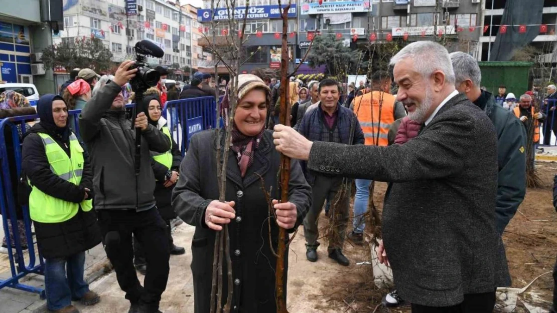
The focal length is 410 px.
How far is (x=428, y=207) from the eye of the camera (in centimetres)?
160

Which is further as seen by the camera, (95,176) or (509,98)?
(509,98)

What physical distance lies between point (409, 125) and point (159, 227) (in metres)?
1.98

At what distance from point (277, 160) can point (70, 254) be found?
1.98 m

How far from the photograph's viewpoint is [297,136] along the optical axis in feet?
4.68

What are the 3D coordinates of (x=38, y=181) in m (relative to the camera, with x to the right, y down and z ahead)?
(-1.71, 0.18, 2.89)

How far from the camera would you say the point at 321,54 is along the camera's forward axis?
34.9 meters

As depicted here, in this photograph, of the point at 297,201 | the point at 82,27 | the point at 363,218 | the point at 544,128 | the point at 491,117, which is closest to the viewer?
the point at 297,201

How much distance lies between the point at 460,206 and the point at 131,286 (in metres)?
2.46

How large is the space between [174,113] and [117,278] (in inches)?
113

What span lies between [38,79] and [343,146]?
3045 cm

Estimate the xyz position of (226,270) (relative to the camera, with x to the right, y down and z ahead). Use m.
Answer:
(-0.25, 0.56, 1.97)

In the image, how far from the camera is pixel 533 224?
526 cm

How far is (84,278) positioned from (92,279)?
0.06m

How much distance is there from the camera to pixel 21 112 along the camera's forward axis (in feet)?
11.8

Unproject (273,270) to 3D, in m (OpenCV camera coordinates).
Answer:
(-0.03, 0.58, 2.05)

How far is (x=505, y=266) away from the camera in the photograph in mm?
1779

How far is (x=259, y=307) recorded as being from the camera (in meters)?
2.00

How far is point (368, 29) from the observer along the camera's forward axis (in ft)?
17.1

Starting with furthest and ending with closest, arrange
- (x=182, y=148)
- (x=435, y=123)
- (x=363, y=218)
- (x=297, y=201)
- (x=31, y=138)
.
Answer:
(x=182, y=148) → (x=363, y=218) → (x=31, y=138) → (x=297, y=201) → (x=435, y=123)

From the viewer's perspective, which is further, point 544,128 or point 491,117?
point 544,128

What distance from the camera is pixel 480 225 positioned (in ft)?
5.28
